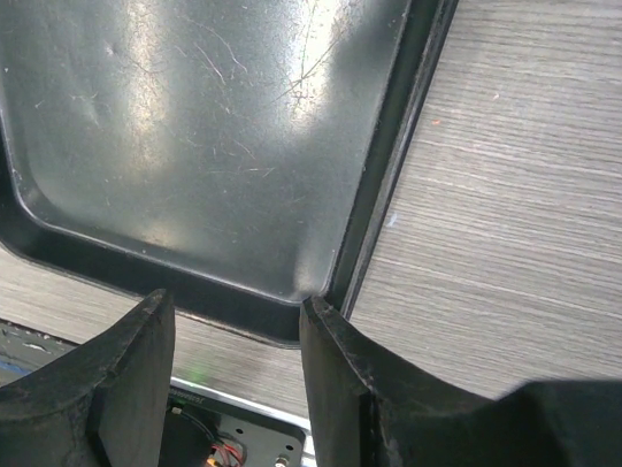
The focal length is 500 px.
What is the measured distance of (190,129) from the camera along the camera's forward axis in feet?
0.827

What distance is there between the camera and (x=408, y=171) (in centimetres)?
23.9

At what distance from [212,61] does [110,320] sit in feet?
0.719

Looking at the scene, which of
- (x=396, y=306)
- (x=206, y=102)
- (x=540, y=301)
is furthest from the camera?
(x=396, y=306)

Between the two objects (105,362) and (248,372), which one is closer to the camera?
(105,362)

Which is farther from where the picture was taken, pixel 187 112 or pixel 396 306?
pixel 396 306

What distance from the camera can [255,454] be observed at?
1.285ft

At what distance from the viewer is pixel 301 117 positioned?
0.773ft

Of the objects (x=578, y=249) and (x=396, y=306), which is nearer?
(x=578, y=249)

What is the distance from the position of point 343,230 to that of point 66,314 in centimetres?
24.0

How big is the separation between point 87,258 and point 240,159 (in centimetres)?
13.1

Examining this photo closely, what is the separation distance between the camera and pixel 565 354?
0.909ft

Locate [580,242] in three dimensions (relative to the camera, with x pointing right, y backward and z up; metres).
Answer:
(0.120, -0.240, -0.004)

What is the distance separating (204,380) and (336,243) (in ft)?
0.567

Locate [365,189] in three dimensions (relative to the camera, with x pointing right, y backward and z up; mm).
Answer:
(25, -246, 21)

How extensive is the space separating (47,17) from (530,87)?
0.224 m

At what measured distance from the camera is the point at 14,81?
25.8 cm

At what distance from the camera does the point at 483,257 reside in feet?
0.837

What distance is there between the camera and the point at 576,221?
23.5 cm

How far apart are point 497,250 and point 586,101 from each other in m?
0.076

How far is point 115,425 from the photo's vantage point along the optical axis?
7.6cm

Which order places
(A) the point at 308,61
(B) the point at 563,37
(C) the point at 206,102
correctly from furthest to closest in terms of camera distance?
(C) the point at 206,102 > (A) the point at 308,61 > (B) the point at 563,37

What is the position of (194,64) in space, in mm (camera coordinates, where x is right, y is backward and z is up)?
(-55, -232, 80)
